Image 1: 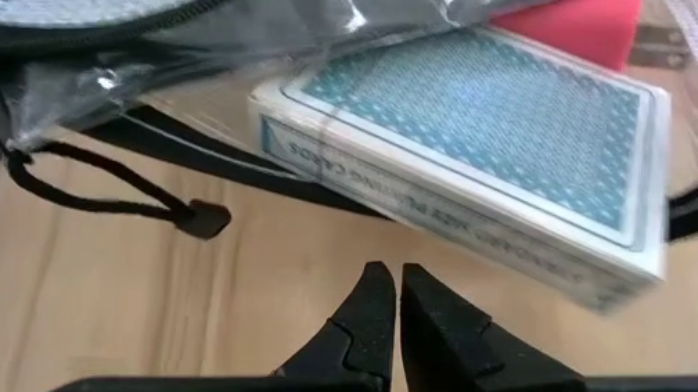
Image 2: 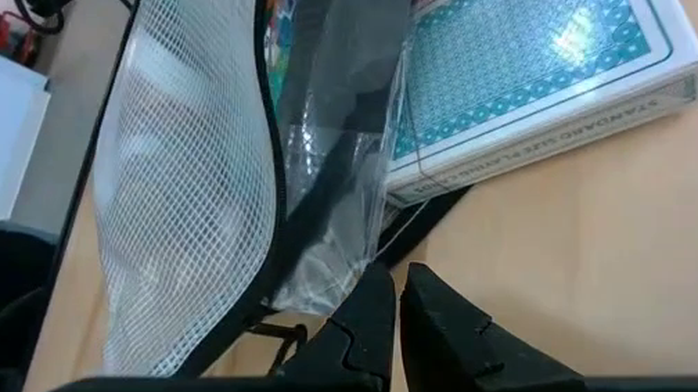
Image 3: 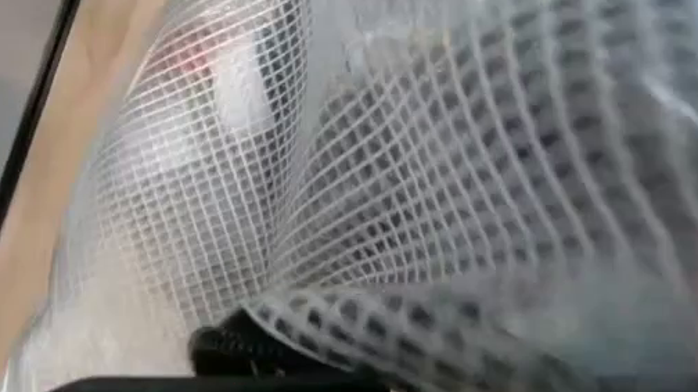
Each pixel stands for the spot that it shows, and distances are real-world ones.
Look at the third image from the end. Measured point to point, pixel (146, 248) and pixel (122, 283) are 0.9 inches apart.
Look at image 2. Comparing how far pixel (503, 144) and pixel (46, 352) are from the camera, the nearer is pixel (503, 144).
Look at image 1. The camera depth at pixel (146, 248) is 9.5 inches.
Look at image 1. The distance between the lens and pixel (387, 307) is 3.1 inches.
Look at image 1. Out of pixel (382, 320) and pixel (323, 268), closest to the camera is pixel (382, 320).
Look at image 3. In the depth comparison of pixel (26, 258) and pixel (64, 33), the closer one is pixel (26, 258).
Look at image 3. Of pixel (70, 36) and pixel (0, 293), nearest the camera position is pixel (0, 293).
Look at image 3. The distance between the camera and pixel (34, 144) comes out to 11.0 inches.
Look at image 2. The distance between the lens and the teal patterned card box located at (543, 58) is 5.1 inches.
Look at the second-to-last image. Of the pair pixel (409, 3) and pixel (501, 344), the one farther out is pixel (409, 3).
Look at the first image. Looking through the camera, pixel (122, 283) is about 9.4 inches away.
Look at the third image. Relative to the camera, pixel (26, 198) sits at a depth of 10.4 inches.
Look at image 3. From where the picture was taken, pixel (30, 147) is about 11.1 inches away.
